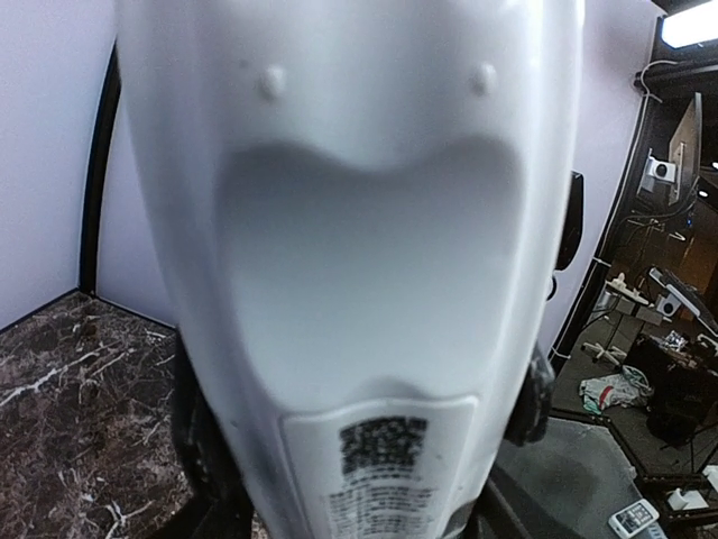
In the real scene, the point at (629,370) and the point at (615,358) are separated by 280 mm, point to point.
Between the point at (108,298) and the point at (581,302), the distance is 1015 mm.
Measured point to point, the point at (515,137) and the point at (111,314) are 782 mm apart.
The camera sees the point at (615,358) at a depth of 3126 mm.
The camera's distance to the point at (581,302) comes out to 663 mm.
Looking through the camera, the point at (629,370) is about 2852 mm away.
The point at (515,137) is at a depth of 32 mm.
